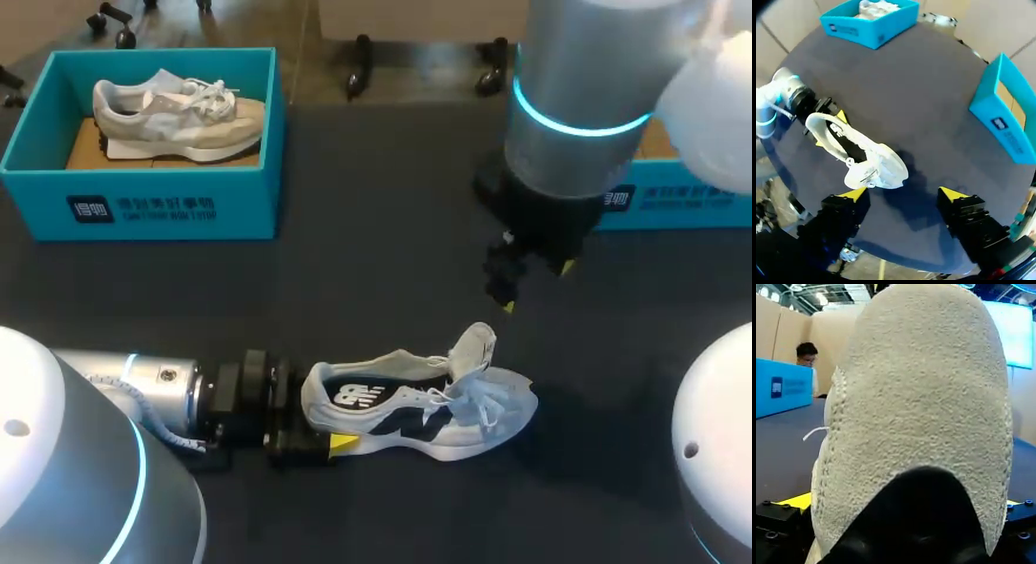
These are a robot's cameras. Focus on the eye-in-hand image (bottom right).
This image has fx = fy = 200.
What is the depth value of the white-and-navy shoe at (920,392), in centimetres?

5.2

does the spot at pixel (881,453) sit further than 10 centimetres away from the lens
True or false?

false

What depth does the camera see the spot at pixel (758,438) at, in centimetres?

27.2

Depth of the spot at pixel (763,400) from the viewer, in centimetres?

41.2

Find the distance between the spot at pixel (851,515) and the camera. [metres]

0.053

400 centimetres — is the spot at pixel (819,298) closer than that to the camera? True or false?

false

